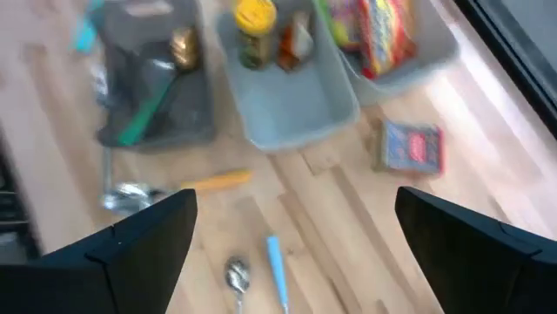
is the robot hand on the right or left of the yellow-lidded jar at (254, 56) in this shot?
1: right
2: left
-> 1
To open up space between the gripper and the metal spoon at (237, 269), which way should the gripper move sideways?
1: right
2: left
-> 1
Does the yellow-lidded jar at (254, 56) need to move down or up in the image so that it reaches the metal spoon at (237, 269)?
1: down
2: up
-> 1
